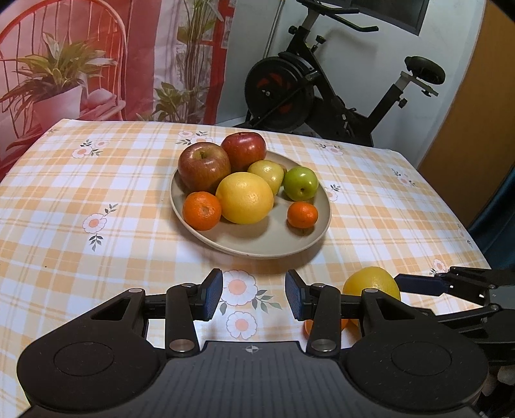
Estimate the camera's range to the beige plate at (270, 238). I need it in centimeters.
Looks like 27 cm.
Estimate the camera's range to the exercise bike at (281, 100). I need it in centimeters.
Looks like 126 cm.
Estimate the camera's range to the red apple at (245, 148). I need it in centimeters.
Looks like 29 cm.
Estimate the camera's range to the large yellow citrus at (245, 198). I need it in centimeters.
Looks like 24 cm.
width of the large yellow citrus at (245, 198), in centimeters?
About 6 cm, judging by the image.
